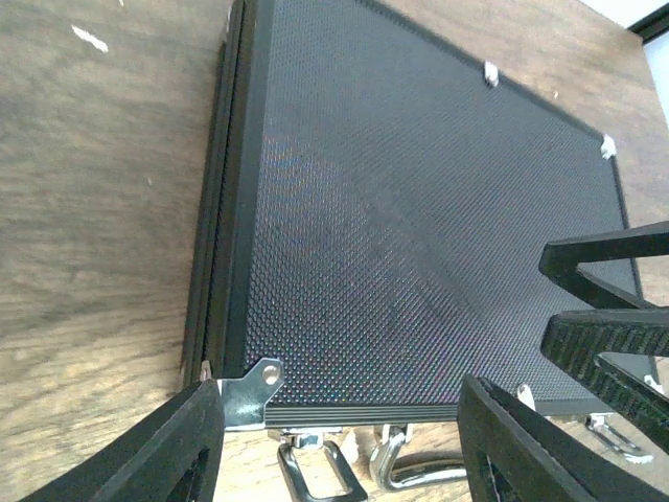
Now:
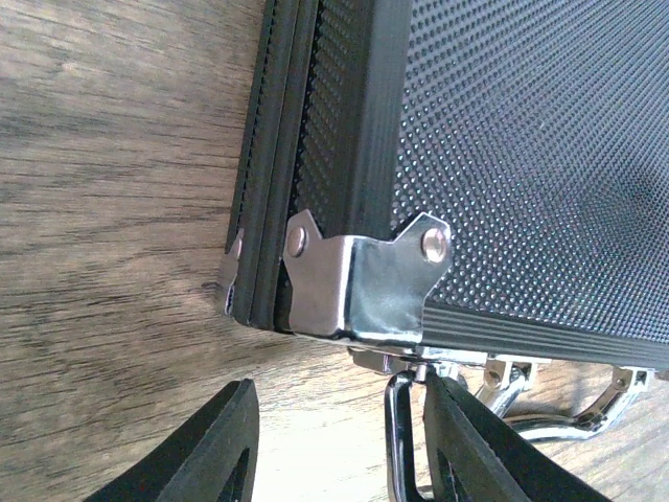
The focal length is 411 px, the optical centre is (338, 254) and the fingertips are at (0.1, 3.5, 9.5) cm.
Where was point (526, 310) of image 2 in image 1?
[345, 398]
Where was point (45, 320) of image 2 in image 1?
[68, 430]
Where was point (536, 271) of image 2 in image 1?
[352, 374]
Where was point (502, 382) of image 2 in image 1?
[383, 438]
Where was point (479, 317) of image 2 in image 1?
[308, 408]
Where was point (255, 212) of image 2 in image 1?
[189, 353]
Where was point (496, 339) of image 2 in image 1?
[322, 419]
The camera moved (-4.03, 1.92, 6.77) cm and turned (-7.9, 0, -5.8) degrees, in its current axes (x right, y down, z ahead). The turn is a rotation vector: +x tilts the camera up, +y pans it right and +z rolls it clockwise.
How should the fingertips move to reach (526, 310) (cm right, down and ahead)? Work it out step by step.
Match in image 1: (345, 398)
Lens distortion: small
Without the rotation = (345, 398) rotated by (7.9, 0, 5.8) degrees = (333, 337)
Parallax in x = 333 - 526 = -193 px
Pixels from centre = 333 - 338 = -5 px
Depth = (focal length * move right - pixels from centre * move ahead) / parallax = (411 * (-4.03) - (-5) * 6.77) / (-193) = (-1656.33 - (-33.85)) / (-193) = -1622.48 / (-193) = 8.4 cm
Right of the camera = (x - centre x) * depth / focal length = (526 - 338) * 8.4 / 411 = 3.8 cm
Down from the camera = (y - centre y) * depth / focal length = (310 - 254) * 8.4 / 411 = 1.1 cm
From the fingertips = (right, down, depth) - fingertips = (3.8, 1.1, 8.4) - (0.1, 3.5, 9.5) = (3.7, -2.4, -1.1) cm
Would the fingertips close on that exact spot? no
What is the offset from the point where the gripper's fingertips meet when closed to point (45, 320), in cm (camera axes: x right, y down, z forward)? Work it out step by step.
Match in image 1: (68, 430)
Lens distortion: small, but the point shifts too little to triangulate reliably
Depth: about 9.0 cm
Right of the camera = (x - centre x) * depth / focal length = (45 - 338) * 9.0 / 411 = -6.4 cm
Down from the camera = (y - centre y) * depth / focal length = (320 - 254) * 9.0 / 411 = 1.4 cm
From the fingertips = (right, down, depth) - fingertips = (-6.4, 1.4, 9.0) - (0.1, 3.5, 9.5) = (-6.5, -2.1, -0.5) cm
Would the fingertips close on that exact spot? no
